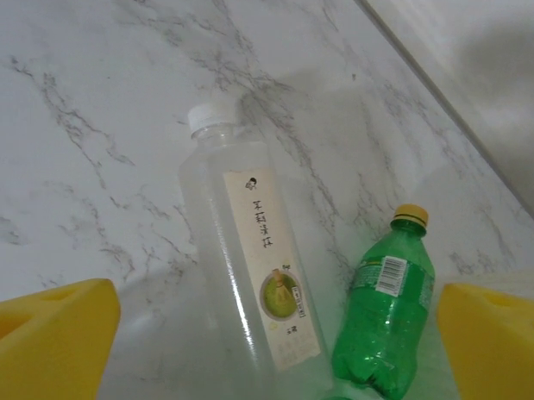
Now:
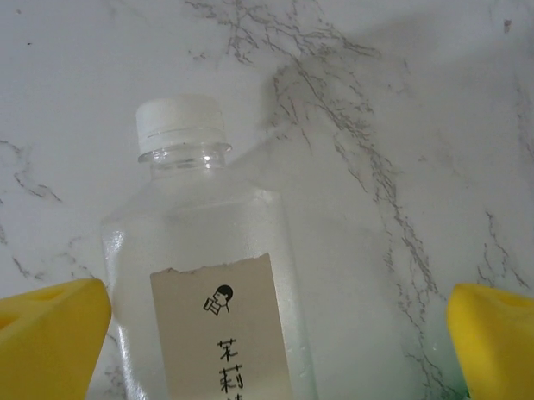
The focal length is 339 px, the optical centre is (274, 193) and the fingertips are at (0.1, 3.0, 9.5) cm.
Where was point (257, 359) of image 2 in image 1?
[270, 210]
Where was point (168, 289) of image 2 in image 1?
[231, 178]
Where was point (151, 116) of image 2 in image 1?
[196, 113]
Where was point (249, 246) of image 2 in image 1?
[258, 162]
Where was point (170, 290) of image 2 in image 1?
[231, 179]
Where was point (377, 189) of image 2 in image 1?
[301, 159]
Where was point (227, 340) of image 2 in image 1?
[256, 201]
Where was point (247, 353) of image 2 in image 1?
[265, 207]
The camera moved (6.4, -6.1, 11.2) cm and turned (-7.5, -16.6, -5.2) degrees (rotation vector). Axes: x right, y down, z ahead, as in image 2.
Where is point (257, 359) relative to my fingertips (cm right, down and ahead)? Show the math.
Match in image 1: (270, 210)
Lens distortion: small
With the camera's turn undone = (270, 210) rotated by (7.5, 16.6, 5.2) degrees = (371, 169)
Shift in y = 169 − 359 = -190 px
Pixels from centre = 169 − 193 = -24 px
Depth = (focal length × move down − pixels from centre × move ahead) / shift = (339 × (-6.1) − (-24) × 11.2) / (-190) = (-2067.9 − (-268.8)) / (-190) = -1799.1 / (-190) = 9.5 cm
Right of the camera = (x − centre x) × depth / focal length = (257 − 274) × 9.5 / 339 = -0.5 cm
Down from the camera = (y − centre y) × depth / focal length = (359 − 193) × 9.5 / 339 = 4.7 cm
From the fingertips = (right, down, depth) − fingertips = (-0.5, 4.7, 9.5) − (0.1, 3.0, 9.5) = (-0.6, 1.7, 0.0) cm
If I closed now, would that point be between the fingertips? maybe
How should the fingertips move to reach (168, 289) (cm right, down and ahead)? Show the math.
Match in image 1: (231, 178)
Lens distortion: small
With the camera's turn undone = (231, 178) rotated by (7.5, 16.6, 5.2) degrees = (334, 133)
Shift in x = 334 − 168 = 166 px
Pixels from centre = 334 − 274 = 60 px
Depth = (focal length × move right − pixels from centre × move ahead) / shift = (339 × 6.4 − 60 × 11.2) / 166 = (2169.6 − 672) / 166 = 1497.6 / 166 = 9.0 cm
Right of the camera = (x − centre x) × depth / focal length = (168 − 274) × 9.0 / 339 = -2.8 cm
Down from the camera = (y − centre y) × depth / focal length = (289 − 193) × 9.0 / 339 = 2.5 cm
From the fingertips = (right, down, depth) − fingertips = (-2.8, 2.5, 9.0) − (0.1, 3.0, 9.5) = (-2.9, -0.5, -0.5) cm
If I closed now, would that point be between the fingertips? maybe
